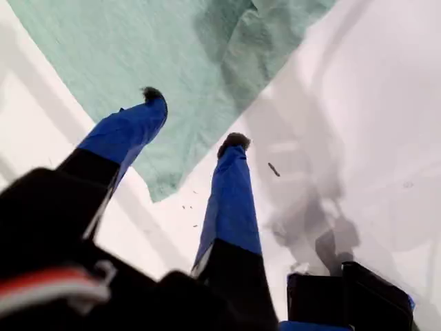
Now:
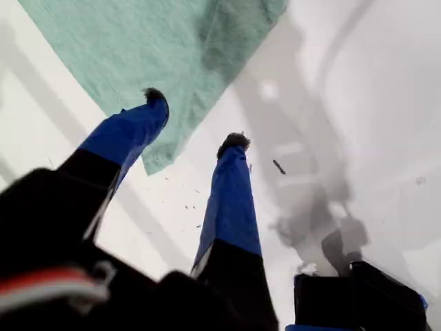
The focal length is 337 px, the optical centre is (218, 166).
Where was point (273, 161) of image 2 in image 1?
[268, 163]
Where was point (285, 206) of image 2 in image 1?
[280, 206]
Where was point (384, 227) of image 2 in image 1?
[375, 228]
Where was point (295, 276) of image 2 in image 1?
[289, 275]
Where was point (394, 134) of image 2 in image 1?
[384, 138]
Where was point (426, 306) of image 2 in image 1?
[413, 305]
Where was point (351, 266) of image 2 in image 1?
[343, 266]
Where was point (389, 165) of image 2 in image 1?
[380, 167]
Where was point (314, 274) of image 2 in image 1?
[307, 273]
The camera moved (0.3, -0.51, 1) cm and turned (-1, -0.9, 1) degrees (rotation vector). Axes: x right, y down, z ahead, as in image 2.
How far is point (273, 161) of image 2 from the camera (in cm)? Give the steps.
Match in image 1: (268, 163)
Lens distortion: small
Corrected for the turn = (268, 163) rotated by (1, 0.9, -1) degrees = (273, 156)
Shift in y = 156 - 161 = -5 px, too small to triangulate
Depth by eye ≈ 28.2 cm
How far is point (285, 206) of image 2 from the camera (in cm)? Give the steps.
Match in image 1: (280, 206)
Lens distortion: small
Corrected for the turn = (280, 206) rotated by (1, 0.9, -1) degrees = (286, 199)
Shift in y = 199 - 206 = -7 px, too small to triangulate
Depth by eye ≈ 30.3 cm
